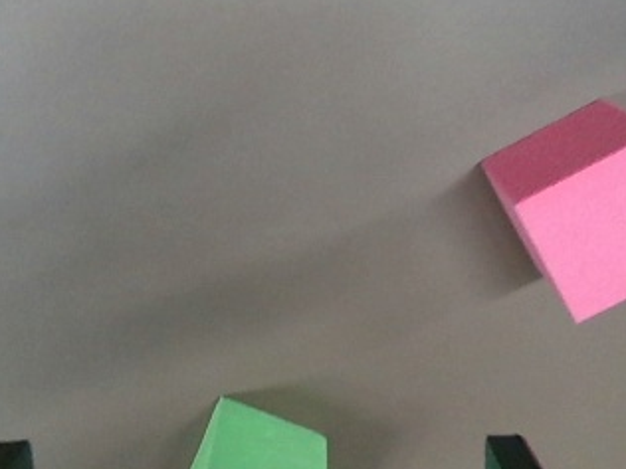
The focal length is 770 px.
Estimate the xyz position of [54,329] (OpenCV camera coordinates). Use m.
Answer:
(-0.126, 0.046, 0.378)

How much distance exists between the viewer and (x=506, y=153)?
13.24 inches

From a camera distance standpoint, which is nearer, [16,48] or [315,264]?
[16,48]

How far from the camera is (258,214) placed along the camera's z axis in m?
0.355

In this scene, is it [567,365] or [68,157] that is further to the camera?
[567,365]

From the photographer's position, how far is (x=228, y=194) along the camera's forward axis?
1.153 feet

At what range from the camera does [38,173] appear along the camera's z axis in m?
0.347

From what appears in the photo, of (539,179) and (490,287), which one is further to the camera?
(490,287)

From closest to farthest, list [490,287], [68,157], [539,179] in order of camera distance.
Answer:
[539,179]
[68,157]
[490,287]

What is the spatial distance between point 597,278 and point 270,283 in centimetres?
14.8

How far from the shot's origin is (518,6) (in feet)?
1.045

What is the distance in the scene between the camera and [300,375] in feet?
1.273

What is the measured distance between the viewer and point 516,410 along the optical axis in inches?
15.58

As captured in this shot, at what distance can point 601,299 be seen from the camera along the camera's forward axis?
0.305 metres

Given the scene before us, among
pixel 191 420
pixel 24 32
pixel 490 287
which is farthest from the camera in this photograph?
pixel 191 420

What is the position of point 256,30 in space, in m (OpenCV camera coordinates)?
(-0.024, -0.087, 0.322)

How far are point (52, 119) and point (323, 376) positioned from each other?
0.588 ft

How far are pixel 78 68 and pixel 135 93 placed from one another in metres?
0.027

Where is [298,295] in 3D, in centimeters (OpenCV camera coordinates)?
(-0.7, 2.9, 37.1)

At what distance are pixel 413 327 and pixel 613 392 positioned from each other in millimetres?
109

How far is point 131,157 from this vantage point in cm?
34.4

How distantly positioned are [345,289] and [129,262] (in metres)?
0.103

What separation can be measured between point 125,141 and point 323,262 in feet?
0.350
